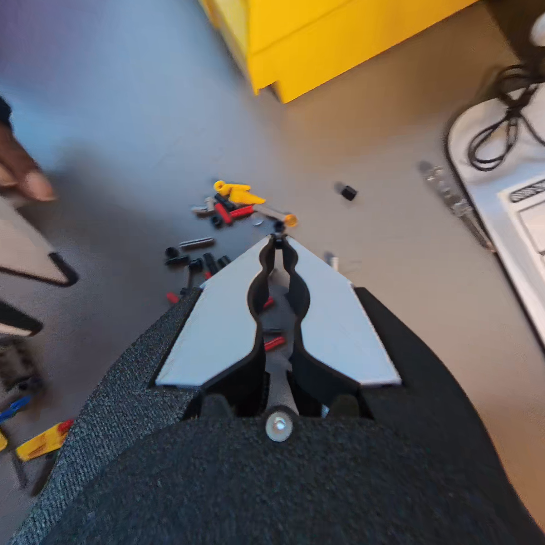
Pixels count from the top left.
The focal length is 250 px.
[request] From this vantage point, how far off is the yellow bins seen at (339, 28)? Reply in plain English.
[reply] Depth: 13.5 cm.
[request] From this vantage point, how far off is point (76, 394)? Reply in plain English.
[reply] Depth: 18.2 cm.
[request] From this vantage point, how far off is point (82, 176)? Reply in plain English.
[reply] Depth: 20.1 cm.
